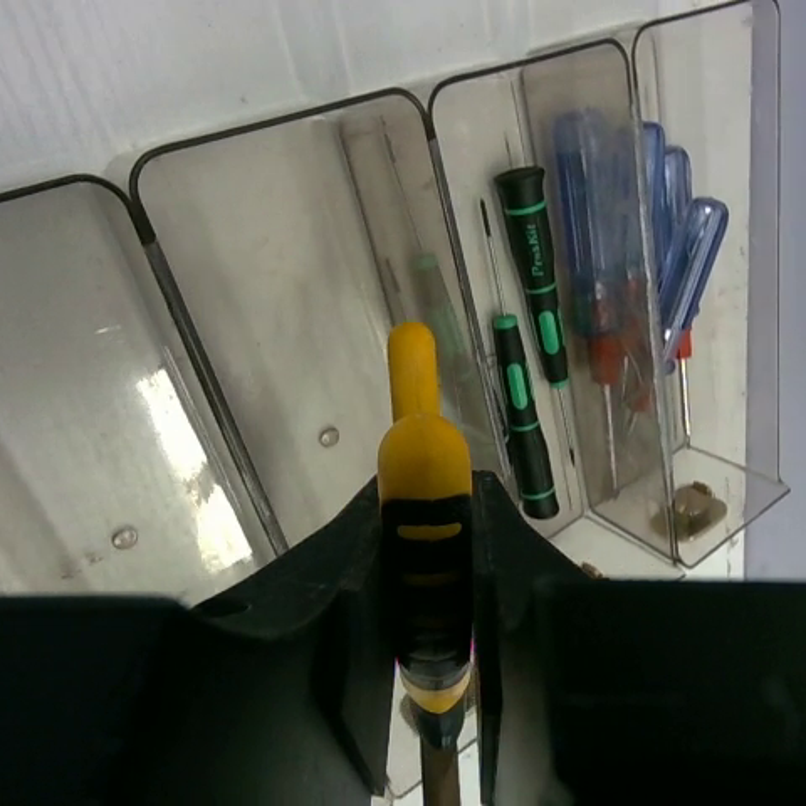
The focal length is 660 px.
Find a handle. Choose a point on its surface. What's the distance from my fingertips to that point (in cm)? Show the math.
Where the fingertips would meet: pixel (435, 483), depth ≈ 14.9 cm
Handle: pixel (518, 185), depth ≈ 25.7 cm
Forward = object depth - fingertip depth = 25.7 - 14.9 = 10.8 cm
Right of the fingertips ≈ 2.8 cm
Down from the fingertips ≈ -10.5 cm
Distance = √(forward² + right² + down²) = √(10.8² + 2.8² + (-10.5)²) = 15.3 cm
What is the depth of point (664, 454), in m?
0.287
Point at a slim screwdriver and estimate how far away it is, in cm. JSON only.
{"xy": [529, 457], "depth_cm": 29.6}
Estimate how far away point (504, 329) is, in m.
0.276
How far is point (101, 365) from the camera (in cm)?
20.4
